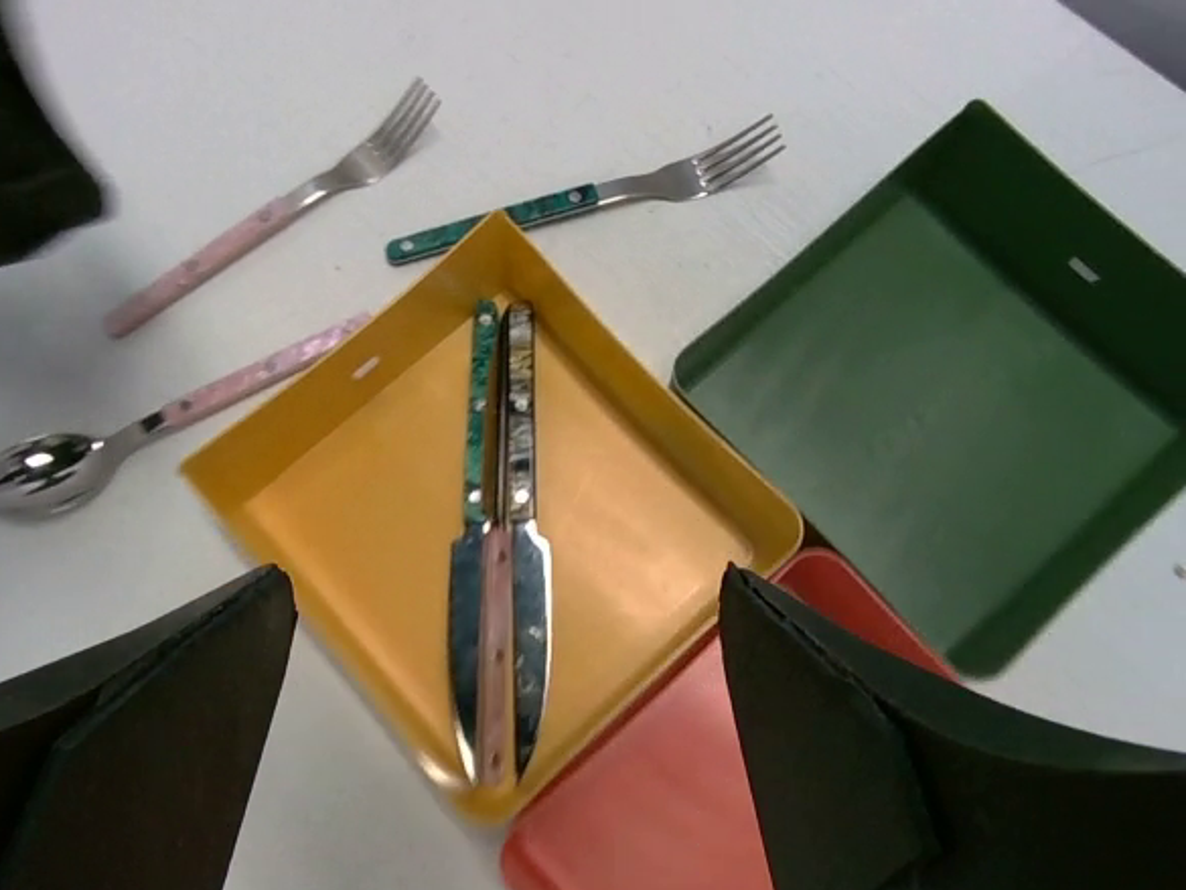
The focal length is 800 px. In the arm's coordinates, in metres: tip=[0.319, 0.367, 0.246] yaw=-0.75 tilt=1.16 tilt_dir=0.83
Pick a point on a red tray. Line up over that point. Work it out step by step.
Red tray: at (639, 862)
Where the gripper would land: (543, 667)
Gap right in the picture ≈ 0.042 m
Gap up in the picture ≈ -0.085 m
Picture right, in the arm's axes = (cos(yaw), sin(yaw)) = (cos(-0.75), sin(-0.75)) = (0.732, -0.682)
Picture up, in the arm's axes = (-sin(yaw), cos(yaw)) = (0.682, 0.732)
Move = gap right * picture right + gap up * picture up = 0.042 * (0.732, -0.682) + (-0.085) * (0.682, 0.732) = (-0.027, -0.091) m
Goal = tip + move = (0.319, 0.367) + (-0.027, -0.091) = (0.292, 0.276) m
Length of the move = sqrt((-0.027)^2 + (-0.091)^2) = 0.095 m
Lined up to begin with (within 0.02 m)? 0.095 >= 0.02, so no
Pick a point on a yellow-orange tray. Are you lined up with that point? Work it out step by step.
Yellow-orange tray: at (337, 481)
Where the gripper would land: (543, 667)
Gap right in the picture ≈ -0.104 m
Gap up in the picture ≈ 0.091 m
Picture right, in the arm's axes = (cos(yaw), sin(yaw)) = (cos(-0.75), sin(-0.75)) = (0.732, -0.682)
Picture up, in the arm's axes = (-sin(yaw), cos(yaw)) = (0.682, 0.732)
Move = gap right * picture right + gap up * picture up = -0.104 * (0.732, -0.682) + 0.091 * (0.682, 0.732) = (-0.014, 0.138) m
Goal = tip + move = (0.319, 0.367) + (-0.014, 0.138) = (0.305, 0.505) m
Length of the move = sqrt((-0.014)^2 + 0.138^2) = 0.139 m
Lined up (within 0.02 m)? 0.139 >= 0.02, so no
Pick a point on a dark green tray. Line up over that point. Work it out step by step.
Dark green tray: at (953, 380)
Where the gripper would land: (543, 667)
Gap right in the picture ≈ 0.205 m
Gap up in the picture ≈ 0.141 m
Picture right, in the arm's axes = (cos(yaw), sin(yaw)) = (cos(-0.75), sin(-0.75)) = (0.732, -0.682)
Picture up, in the arm's axes = (-sin(yaw), cos(yaw)) = (0.682, 0.732)
Move = gap right * picture right + gap up * picture up = 0.205 * (0.732, -0.682) + 0.141 * (0.682, 0.732) = (0.246, -0.037) m
Goal = tip + move = (0.319, 0.367) + (0.246, -0.037) = (0.565, 0.330) m
Length of the move = sqrt(0.246^2 + (-0.037)^2) = 0.249 m
Lined up to begin with (within 0.02 m)? 0.249 >= 0.02, so no
